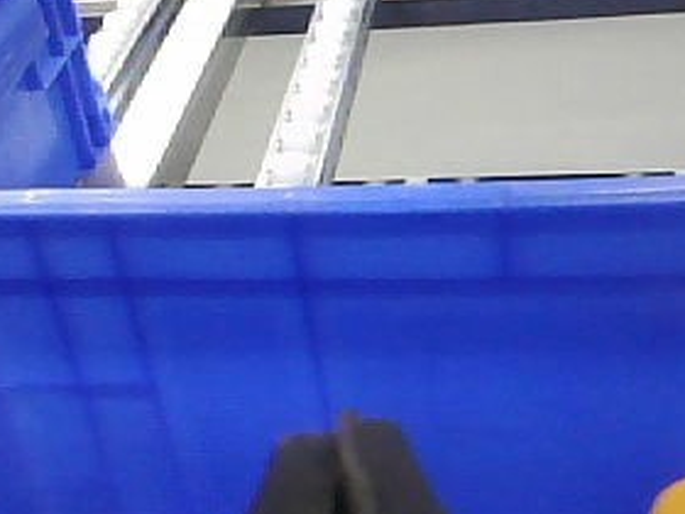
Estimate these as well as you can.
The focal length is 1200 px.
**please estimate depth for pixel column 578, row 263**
39.4 centimetres.

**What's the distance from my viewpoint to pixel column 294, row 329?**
42.7 centimetres.

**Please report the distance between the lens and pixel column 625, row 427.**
43.5 centimetres.

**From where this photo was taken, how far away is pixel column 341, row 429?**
11.6 centimetres.

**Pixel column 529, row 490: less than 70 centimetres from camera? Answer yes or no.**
Yes.

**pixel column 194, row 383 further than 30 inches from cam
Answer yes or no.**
No.

